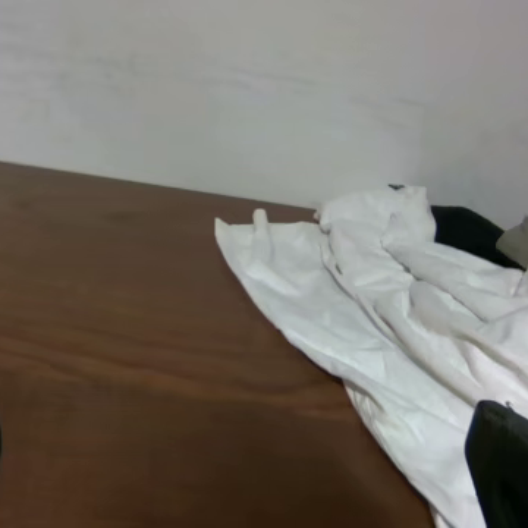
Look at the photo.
Input: How far must the arm move sideways so the gripper is aligned with the white cloth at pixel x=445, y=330, in centimeters? Count right as positive.
Output: +14.9
Input: Moving forward 40cm along where it's aimed, does the hand stay short of the white cloth?
Output: No.
